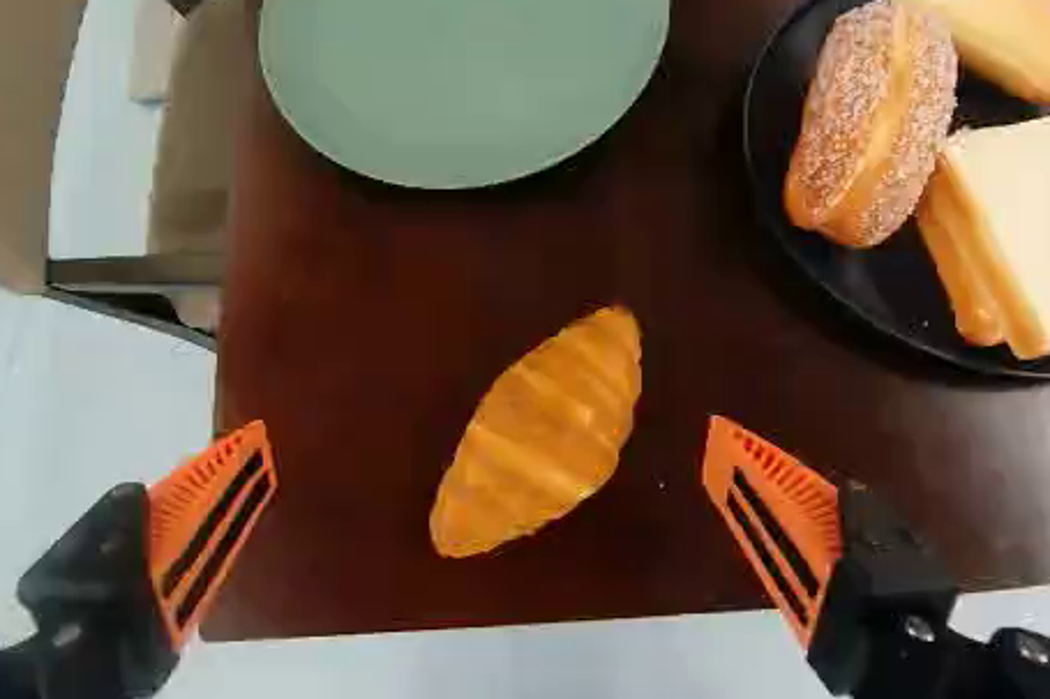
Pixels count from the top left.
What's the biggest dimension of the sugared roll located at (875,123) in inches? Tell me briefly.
I'd say 5.1 inches.
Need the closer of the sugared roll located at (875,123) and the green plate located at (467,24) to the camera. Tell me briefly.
The nearer one is the sugared roll.
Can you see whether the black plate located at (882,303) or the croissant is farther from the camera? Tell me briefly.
The more distant is the black plate.
